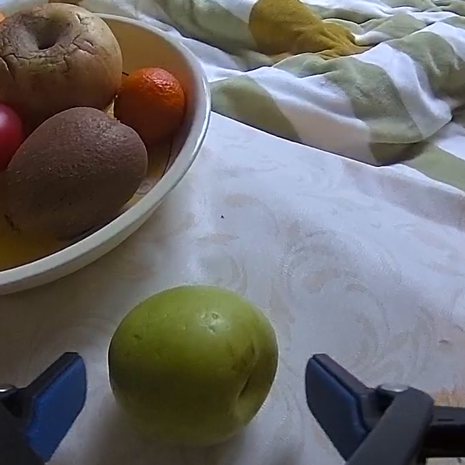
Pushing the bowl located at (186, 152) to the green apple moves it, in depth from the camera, closer
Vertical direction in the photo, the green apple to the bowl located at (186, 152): up.
